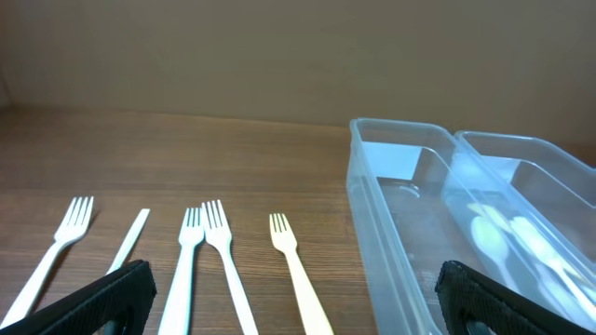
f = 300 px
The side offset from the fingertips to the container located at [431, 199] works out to seven inches to the right.
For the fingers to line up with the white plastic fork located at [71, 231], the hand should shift ten inches to the left.
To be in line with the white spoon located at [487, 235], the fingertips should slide eight inches to the right.
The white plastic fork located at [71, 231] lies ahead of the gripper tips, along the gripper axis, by seven inches.
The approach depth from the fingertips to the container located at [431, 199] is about twelve inches.
